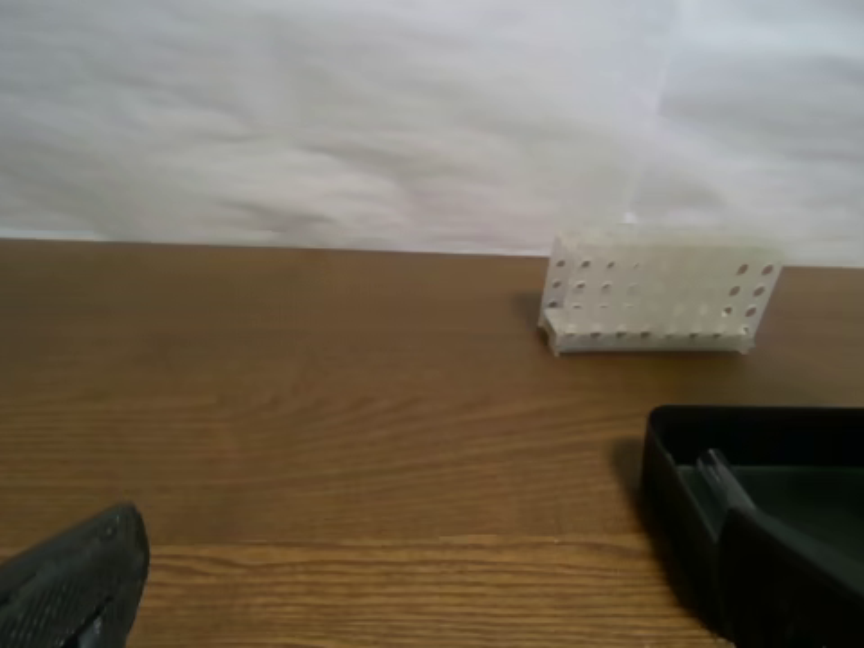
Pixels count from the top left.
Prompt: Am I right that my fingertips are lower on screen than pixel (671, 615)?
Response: No.

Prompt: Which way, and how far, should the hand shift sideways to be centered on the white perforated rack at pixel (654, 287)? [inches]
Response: That's 6.6 inches to the right.

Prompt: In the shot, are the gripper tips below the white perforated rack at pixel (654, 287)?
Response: Yes.

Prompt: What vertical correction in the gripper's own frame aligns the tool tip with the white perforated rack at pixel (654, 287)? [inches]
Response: Shift 4.0 inches down.

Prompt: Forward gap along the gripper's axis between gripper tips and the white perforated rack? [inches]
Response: 14.2 inches in the pointing direction.

